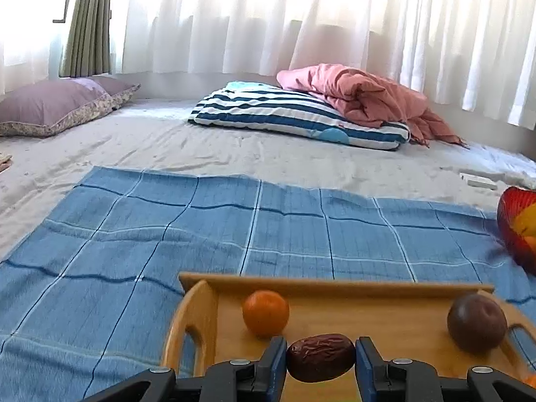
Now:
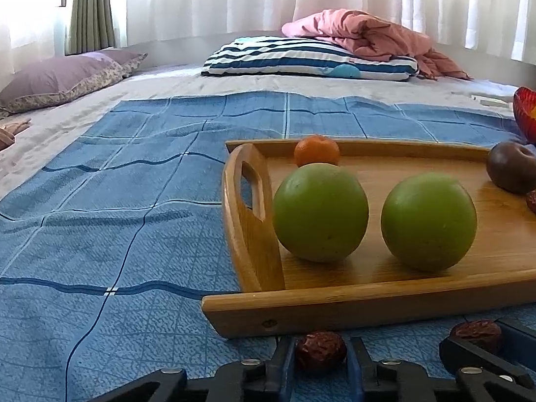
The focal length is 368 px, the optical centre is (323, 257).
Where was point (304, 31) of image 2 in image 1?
[297, 85]
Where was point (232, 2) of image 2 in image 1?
[231, 41]
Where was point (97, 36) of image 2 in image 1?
[92, 59]
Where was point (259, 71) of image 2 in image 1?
[245, 126]
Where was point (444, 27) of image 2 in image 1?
[443, 85]
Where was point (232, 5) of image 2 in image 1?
[230, 44]
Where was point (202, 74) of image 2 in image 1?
[189, 122]
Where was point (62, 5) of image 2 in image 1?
[62, 21]
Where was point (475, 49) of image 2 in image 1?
[472, 111]
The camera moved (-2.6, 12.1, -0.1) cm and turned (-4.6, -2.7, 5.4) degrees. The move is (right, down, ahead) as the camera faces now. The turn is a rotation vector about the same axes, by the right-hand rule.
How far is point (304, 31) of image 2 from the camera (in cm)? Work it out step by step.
In image 1: (297, 85)
Lens distortion: too large to triangulate
Depth ≈ 115.0 cm
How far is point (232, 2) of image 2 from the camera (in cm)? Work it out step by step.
In image 1: (231, 41)
Lens distortion: too large to triangulate
Depth ≈ 130.2 cm
